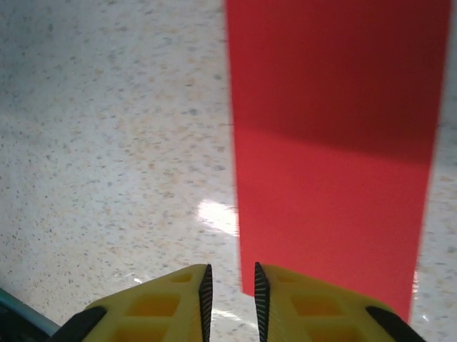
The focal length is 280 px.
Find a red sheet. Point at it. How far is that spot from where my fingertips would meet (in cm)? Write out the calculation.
Where the fingertips would meet: pixel (233, 277), depth ≈ 9.3 cm
Red sheet: pixel (337, 80), depth ≈ 13.6 cm
Forward = object depth - fingertip depth = 13.6 - 9.3 = 4.3 cm
Right of the fingertips ≈ 5.1 cm
Down from the fingertips ≈ -8.1 cm
Distance = √(forward² + right² + down²) = √(4.3² + 5.1² + (-8.1)²) = 10.5 cm
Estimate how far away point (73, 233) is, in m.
0.254
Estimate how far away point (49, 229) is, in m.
0.269
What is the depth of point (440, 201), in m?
0.130
